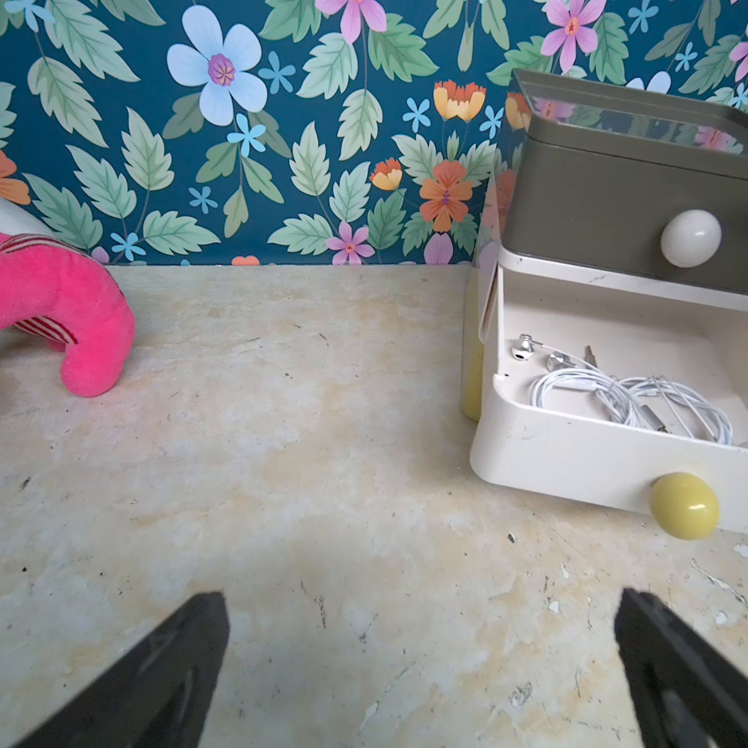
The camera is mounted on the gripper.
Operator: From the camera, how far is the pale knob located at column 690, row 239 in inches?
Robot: I'd say 8.9 in.
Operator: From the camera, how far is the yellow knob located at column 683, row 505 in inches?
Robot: I'd say 7.5 in.
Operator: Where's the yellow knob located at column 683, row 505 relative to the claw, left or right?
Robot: Right!
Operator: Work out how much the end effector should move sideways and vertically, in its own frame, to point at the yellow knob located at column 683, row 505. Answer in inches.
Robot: Go 4.5 in to the right and 1.8 in down.
